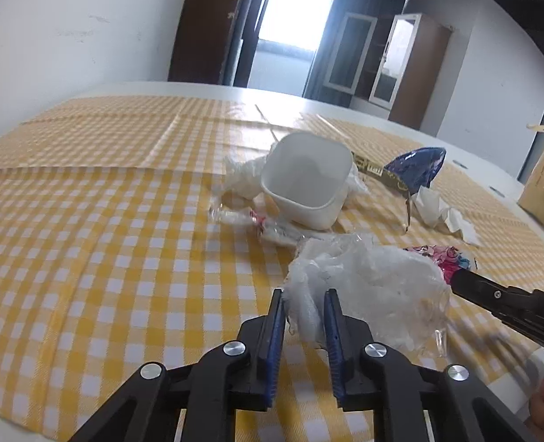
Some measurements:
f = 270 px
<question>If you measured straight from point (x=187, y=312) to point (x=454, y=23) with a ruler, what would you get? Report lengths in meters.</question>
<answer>Measured in 3D, the distance from point (x=187, y=312) to point (x=454, y=23) is 3.14 meters.</answer>
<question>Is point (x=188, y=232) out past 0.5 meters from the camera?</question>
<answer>no</answer>
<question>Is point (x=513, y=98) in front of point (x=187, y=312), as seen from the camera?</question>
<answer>no</answer>
